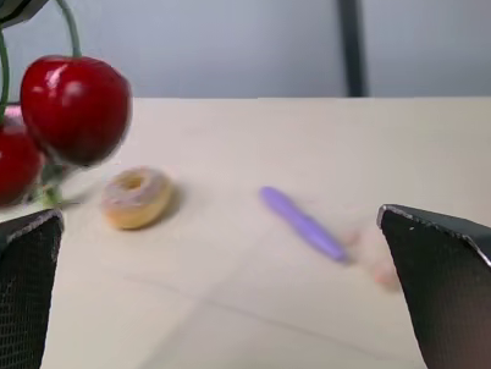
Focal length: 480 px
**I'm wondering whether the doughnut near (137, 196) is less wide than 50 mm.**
No.

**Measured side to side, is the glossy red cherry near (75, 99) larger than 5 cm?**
No.

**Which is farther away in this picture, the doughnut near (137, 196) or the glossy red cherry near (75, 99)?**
doughnut

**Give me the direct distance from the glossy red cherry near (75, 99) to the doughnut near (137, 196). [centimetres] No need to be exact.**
37

